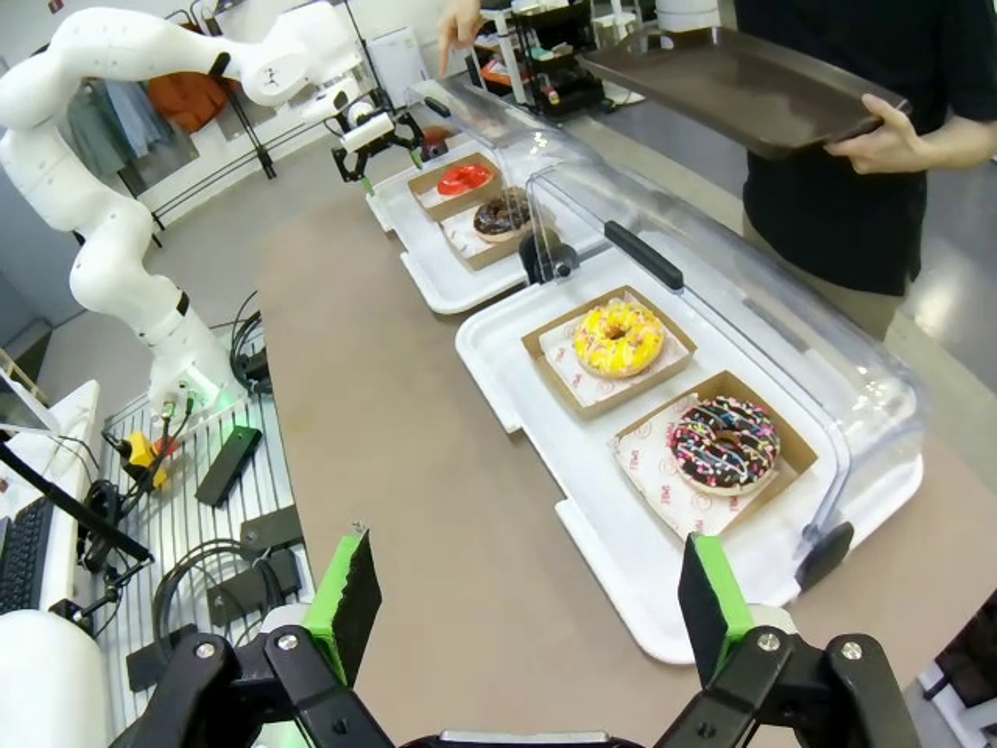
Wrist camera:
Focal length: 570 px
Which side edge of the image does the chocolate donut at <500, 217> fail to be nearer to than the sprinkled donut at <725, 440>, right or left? right
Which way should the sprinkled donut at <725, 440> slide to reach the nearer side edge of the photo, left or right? right
